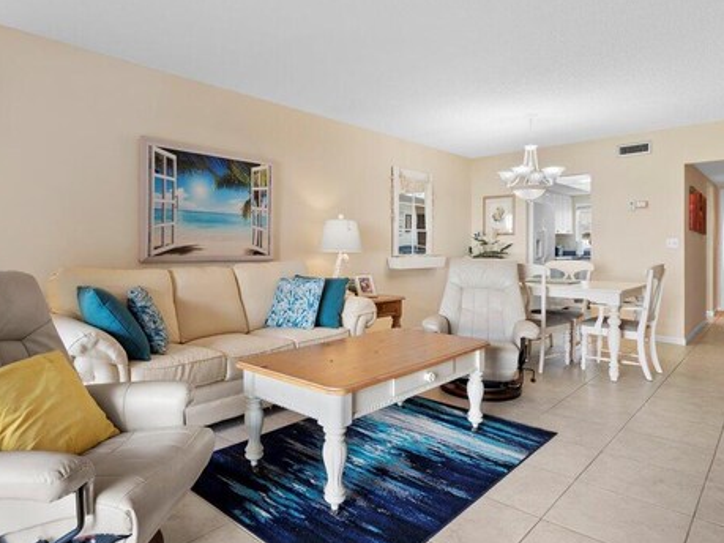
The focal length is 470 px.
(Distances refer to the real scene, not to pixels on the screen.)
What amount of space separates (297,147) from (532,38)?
228 cm

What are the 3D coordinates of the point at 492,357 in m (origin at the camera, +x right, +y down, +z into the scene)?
(0.90, 0.60, 3.41)

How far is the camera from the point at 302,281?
12.2 ft

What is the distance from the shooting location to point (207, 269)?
3.49 meters

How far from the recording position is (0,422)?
1.42 m

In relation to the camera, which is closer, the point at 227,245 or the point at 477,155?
the point at 227,245

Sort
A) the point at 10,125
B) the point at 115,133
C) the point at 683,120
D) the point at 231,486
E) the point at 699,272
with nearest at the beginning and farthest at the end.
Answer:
the point at 231,486, the point at 10,125, the point at 115,133, the point at 683,120, the point at 699,272

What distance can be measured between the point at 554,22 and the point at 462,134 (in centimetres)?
279

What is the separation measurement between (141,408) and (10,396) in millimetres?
445

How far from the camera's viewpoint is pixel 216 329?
11.0ft

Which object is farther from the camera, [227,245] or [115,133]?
[227,245]

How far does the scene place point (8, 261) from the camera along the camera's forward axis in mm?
2736

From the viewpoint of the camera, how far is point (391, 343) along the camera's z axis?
115 inches

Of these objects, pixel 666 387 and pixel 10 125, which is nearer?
pixel 10 125

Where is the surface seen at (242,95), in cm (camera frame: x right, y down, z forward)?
(-107, -156, 402)

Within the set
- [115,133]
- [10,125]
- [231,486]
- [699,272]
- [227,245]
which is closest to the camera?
[231,486]

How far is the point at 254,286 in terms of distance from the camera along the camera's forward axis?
3.68 metres

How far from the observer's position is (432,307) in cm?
647

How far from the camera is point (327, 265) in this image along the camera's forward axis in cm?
493

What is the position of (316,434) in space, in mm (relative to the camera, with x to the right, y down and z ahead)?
(-282, 969, 2830)

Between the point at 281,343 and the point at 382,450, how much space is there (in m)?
0.96

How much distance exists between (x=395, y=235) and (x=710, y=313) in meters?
5.53

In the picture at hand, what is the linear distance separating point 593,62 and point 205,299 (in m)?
3.33
